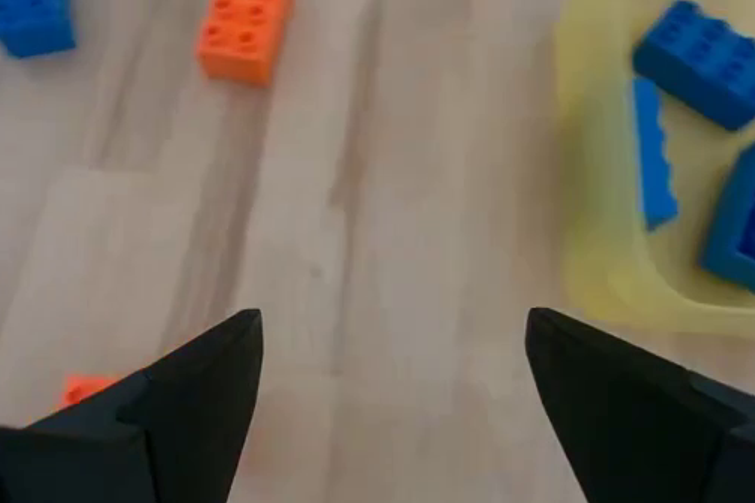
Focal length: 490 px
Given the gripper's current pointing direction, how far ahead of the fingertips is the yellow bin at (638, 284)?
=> Along the gripper's pointing direction, the yellow bin at (638, 284) lies ahead of the fingertips by 4.2 cm.
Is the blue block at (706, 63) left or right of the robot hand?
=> Aligning the TCP with the blue block at (706, 63) requires a shift to the right.
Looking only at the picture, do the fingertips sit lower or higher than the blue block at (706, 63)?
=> In the picture, the fingertips appear lower than the blue block at (706, 63).
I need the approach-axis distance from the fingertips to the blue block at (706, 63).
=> For the fingertips to be even with the blue block at (706, 63), the arm must advance 14.0 cm.
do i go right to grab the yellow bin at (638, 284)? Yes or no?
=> yes
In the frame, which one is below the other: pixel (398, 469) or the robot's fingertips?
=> Pixel (398, 469) appears below the robot's fingertips in the frame.
